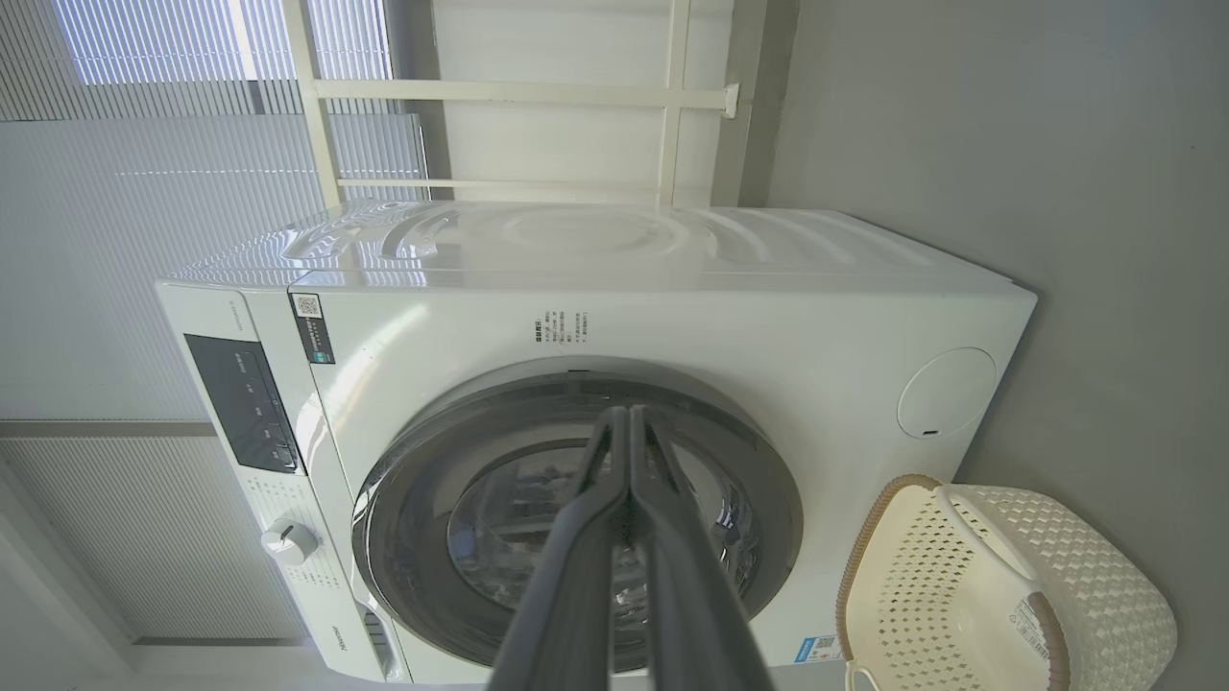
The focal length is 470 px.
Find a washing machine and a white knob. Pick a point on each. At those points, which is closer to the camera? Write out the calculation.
Washing machine: at (416, 337), depth: about 37.0 cm
White knob: at (288, 540), depth: about 43.3 cm
Depths: 37.0 < 43.3
Closer to the camera: washing machine
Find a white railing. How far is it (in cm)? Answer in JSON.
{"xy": [667, 97], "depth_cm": 98.0}
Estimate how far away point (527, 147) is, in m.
0.999
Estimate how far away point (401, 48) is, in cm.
90.6
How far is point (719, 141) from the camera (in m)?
1.016
